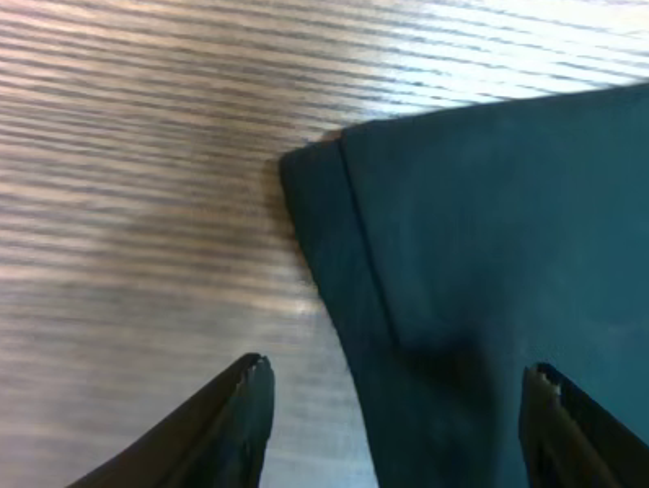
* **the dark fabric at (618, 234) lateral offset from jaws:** right 5.7 centimeters
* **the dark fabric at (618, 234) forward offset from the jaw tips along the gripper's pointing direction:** 4.9 centimeters
